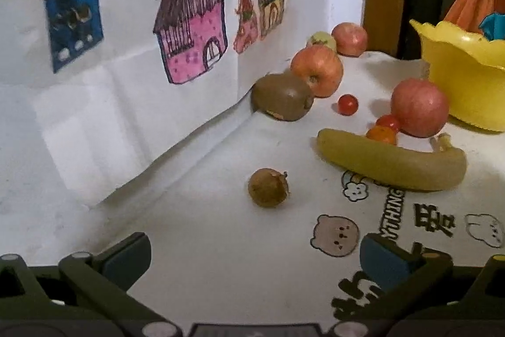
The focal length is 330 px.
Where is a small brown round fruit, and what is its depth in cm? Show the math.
Pixel: (268, 188)
Edge pixels: (247, 188), (288, 188)
Size in the image = 288 - 247 = 41 px
True size ≈ 2.9 cm
Depth = focal length * true size / size in the image = 330 * 2.9 / 41 = 23.3 cm
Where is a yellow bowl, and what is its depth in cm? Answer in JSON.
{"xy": [493, 86], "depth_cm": 28.5}
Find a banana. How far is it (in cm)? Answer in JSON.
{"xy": [400, 167], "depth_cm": 24.9}
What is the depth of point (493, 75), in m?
0.276
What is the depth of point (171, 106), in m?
0.223
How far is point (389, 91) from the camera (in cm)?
43.8
